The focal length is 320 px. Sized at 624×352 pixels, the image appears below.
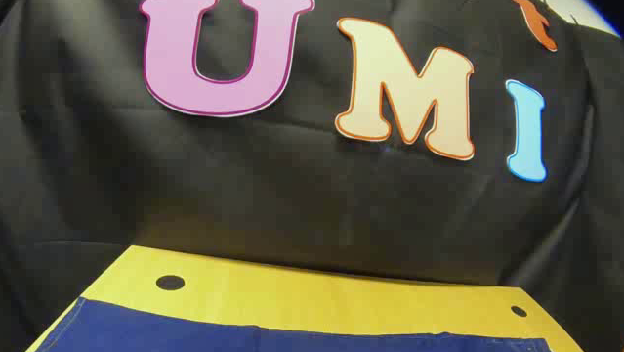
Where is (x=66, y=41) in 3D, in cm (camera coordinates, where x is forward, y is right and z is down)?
(41.4, -42.2, -33.5)

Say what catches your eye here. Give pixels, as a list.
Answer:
- yellow wooden table (308, 290)

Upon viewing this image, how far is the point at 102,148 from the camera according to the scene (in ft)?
1.607

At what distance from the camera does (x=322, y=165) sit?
21.93 inches

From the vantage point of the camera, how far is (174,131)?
507 millimetres

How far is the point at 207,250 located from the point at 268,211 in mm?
154

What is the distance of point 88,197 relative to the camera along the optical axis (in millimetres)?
507

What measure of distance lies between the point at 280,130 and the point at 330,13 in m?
0.261

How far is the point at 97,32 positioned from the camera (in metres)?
0.424

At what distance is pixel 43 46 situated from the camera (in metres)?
0.404

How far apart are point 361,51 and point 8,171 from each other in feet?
2.517

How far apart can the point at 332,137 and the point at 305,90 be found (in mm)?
101

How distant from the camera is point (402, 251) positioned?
62.3cm

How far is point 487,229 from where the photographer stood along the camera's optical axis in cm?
63.3

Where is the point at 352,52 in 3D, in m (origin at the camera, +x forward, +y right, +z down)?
(0.503, 0.081, -0.243)
